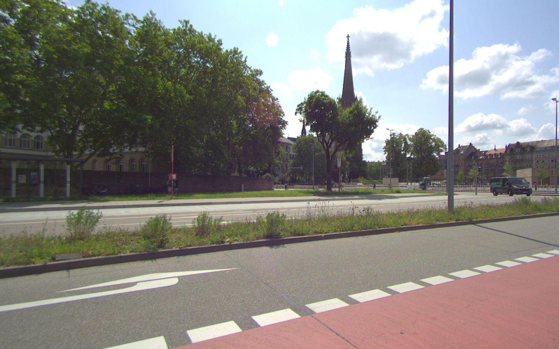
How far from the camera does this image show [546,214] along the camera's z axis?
1309 cm

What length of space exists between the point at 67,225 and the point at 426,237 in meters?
8.14

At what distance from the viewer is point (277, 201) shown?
2105 cm

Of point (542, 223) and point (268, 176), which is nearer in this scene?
point (542, 223)

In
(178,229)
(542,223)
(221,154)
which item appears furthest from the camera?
(221,154)

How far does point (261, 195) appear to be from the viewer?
2391 cm

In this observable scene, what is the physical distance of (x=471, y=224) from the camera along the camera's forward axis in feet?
32.8

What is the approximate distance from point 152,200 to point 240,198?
18.3 feet

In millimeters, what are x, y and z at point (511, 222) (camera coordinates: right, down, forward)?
(8000, 1574, 10725)

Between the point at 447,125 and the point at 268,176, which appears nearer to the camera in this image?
the point at 447,125

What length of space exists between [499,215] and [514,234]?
3.98m

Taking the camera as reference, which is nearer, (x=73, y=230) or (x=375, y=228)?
(x=73, y=230)

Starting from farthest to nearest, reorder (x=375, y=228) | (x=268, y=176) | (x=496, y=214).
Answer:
(x=268, y=176) > (x=496, y=214) > (x=375, y=228)

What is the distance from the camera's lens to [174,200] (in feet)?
61.5

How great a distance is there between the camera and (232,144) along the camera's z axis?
160 feet

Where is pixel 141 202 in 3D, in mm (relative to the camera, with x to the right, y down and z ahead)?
(-7953, 1577, 17823)

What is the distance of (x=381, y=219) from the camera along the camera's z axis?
926cm

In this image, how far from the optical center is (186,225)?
8.05 m

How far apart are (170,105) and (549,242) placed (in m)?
30.3

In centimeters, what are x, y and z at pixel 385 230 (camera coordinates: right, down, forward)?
(291, 147, 852)

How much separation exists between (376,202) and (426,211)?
32.0 feet

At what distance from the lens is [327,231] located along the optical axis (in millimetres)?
7704

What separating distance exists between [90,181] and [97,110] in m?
6.45
